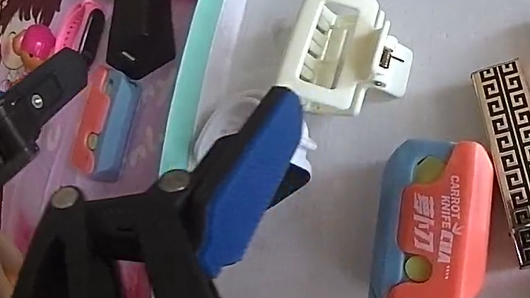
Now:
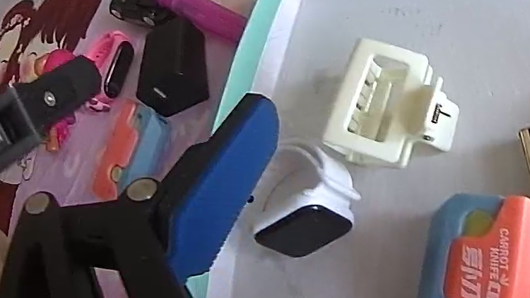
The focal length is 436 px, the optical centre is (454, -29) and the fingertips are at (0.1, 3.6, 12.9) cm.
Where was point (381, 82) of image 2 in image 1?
[337, 29]
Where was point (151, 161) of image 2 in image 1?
[123, 124]
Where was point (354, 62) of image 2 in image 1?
[305, 9]
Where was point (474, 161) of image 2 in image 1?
[426, 105]
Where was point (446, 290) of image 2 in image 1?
[400, 240]
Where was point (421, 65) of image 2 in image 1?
[372, 9]
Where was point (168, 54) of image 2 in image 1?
[135, 16]
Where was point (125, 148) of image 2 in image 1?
[99, 115]
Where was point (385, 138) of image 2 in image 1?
[337, 85]
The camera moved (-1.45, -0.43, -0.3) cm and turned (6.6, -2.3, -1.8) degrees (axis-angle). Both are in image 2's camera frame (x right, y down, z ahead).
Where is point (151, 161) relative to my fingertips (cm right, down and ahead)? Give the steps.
In image 1: (123, 124)
Lens distortion: too large to triangulate
Estimated depth ≈ 19.1 cm
Right of the camera ≈ -17.7 cm
Down from the camera ≈ 11.1 cm
Offset = (right, down, depth) - fingertips = (-17.7, 11.1, 19.1) - (0.1, 3.6, 12.9) = (-17.8, 7.5, 6.2) cm
Is that point where the fingertips would close? no
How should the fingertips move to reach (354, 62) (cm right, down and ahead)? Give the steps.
In image 1: (305, 9)
Lens distortion: too large to triangulate
Estimated depth ≈ 18.3 cm
Right of the camera ≈ -4.3 cm
Down from the camera ≈ 4.0 cm
Offset = (right, down, depth) - fingertips = (-4.3, 4.0, 18.3) - (0.1, 3.6, 12.9) = (-4.4, 0.4, 5.4) cm
Is that point where the fingertips would close? no
